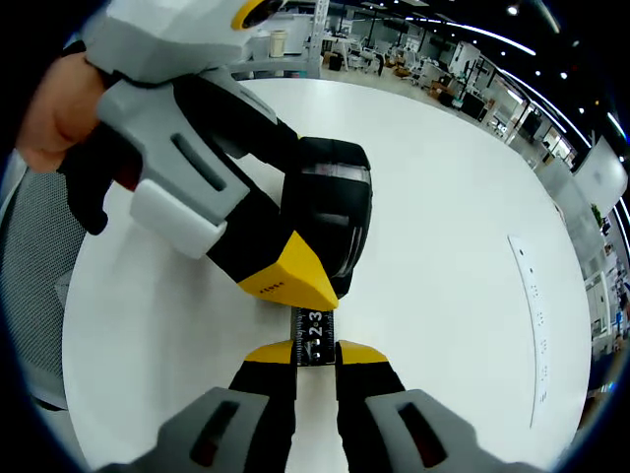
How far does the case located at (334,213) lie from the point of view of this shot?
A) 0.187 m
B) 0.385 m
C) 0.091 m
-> C
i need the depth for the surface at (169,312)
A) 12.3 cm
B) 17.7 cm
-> A
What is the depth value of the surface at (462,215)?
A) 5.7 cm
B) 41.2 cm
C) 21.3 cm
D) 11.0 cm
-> C
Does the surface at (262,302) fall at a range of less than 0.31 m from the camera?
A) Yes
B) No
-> A
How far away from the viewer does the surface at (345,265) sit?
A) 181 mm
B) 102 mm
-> B
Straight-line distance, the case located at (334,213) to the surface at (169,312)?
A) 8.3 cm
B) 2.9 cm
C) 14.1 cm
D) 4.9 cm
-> C
